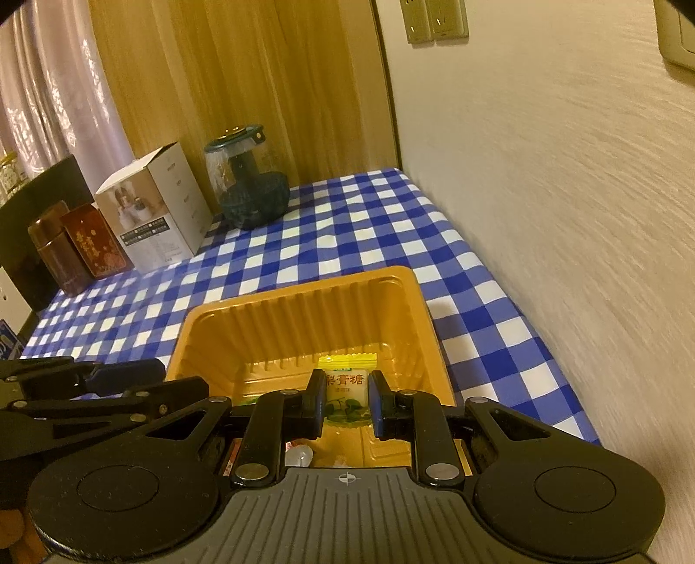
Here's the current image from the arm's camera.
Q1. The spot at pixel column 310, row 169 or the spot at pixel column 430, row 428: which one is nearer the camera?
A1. The spot at pixel column 430, row 428

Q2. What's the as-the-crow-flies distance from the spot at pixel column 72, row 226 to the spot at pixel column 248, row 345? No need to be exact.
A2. 0.50m

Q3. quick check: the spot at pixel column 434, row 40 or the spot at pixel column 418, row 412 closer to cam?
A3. The spot at pixel column 418, row 412

